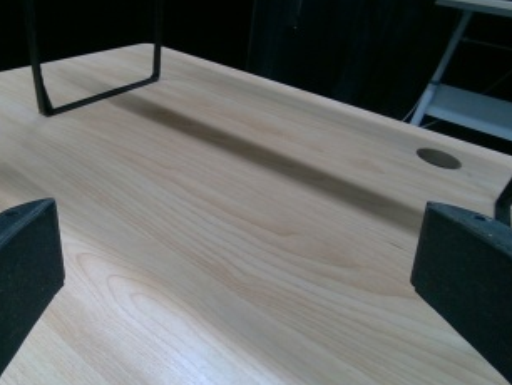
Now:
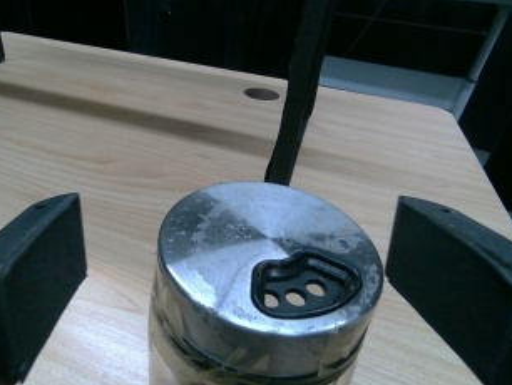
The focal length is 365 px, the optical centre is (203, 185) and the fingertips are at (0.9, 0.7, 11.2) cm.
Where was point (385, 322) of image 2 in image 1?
out of view
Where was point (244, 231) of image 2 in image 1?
out of view
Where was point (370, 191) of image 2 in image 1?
out of view
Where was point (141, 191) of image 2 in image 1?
[334, 286]
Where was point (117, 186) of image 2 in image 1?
[306, 273]
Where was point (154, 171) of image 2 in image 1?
[343, 258]
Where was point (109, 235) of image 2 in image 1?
[312, 348]
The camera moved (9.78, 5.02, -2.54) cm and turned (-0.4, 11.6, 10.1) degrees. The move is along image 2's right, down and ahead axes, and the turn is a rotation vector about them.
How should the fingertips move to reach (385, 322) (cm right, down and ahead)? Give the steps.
In image 1: out of view, so can't triangulate
Depth by eye ≈ 19.9 cm
Right of the camera = (x - centre x) * depth / focal length = (385 - 203) * 19.9 / 365 = 9.9 cm
Down from the camera = (y - centre y) * depth / focal length = (322 - 185) * 19.9 / 365 = 7.5 cm
From the fingertips = (right, down, depth) - fingertips = (9.9, 7.5, 19.9) - (0.9, 0.7, 11.2) = (9.0, 6.8, 8.7) cm
Between the fingers? no
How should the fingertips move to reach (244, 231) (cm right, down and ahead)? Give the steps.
In image 1: out of view, so can't triangulate
Depth by eye ≈ 9.1 cm
Right of the camera = (x - centre x) * depth / focal length = (244 - 203) * 9.1 / 365 = 1.0 cm
Down from the camera = (y - centre y) * depth / focal length = (231 - 185) * 9.1 / 365 = 1.1 cm
From the fingertips = (right, down, depth) - fingertips = (1.0, 1.1, 9.1) - (0.9, 0.7, 11.2) = (0.1, 0.4, -2.1) cm
Between the fingers? yes
